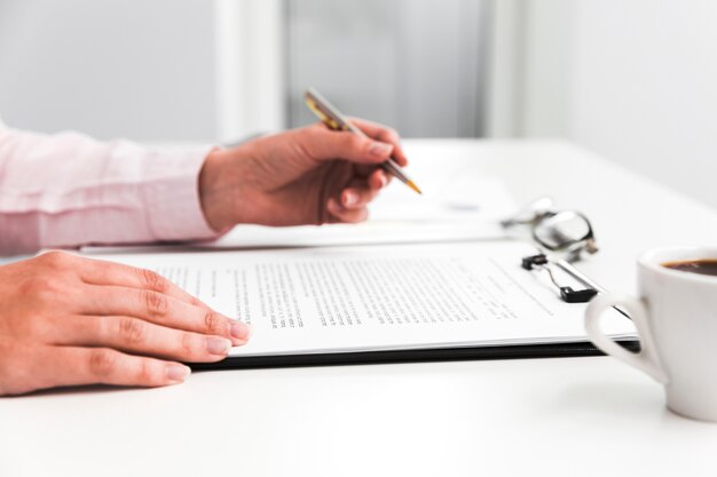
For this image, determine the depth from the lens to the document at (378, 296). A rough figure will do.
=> Close to 0.78 m.
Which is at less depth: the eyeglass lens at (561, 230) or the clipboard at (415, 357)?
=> It's the clipboard.
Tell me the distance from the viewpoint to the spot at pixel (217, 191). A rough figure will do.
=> 0.97 m or so.
